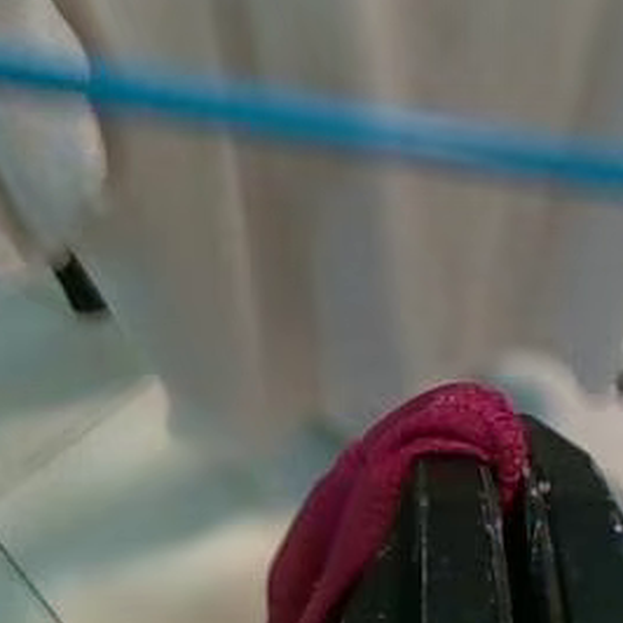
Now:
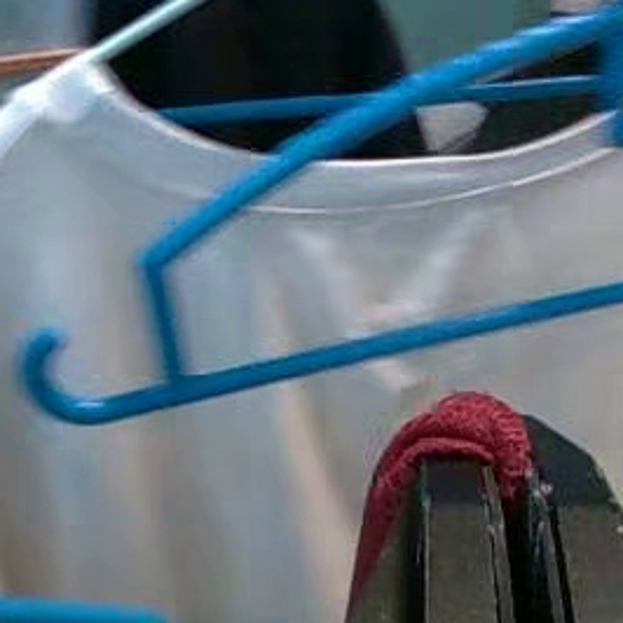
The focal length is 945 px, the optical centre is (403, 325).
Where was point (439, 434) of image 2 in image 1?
on the gripper
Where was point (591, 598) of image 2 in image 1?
on the gripper
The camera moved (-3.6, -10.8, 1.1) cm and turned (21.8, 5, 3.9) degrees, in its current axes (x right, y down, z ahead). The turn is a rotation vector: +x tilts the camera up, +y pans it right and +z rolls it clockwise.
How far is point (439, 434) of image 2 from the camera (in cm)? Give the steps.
In image 1: it moves with the camera, so can't triangulate
Depth ≈ 9.7 cm
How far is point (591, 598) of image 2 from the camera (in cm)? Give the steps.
In image 1: it moves with the camera, so can't triangulate
Depth ≈ 7.7 cm
